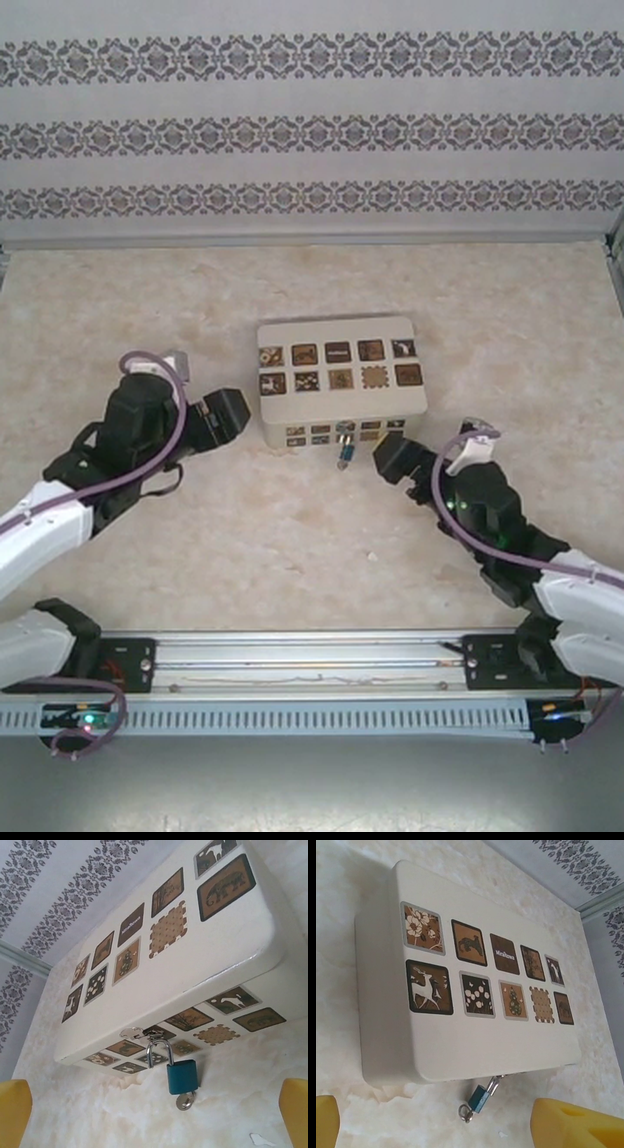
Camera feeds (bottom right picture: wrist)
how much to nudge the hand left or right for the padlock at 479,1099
4.6 centimeters right

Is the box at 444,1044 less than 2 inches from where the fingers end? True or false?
False

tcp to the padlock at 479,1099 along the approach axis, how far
~14.9 centimeters

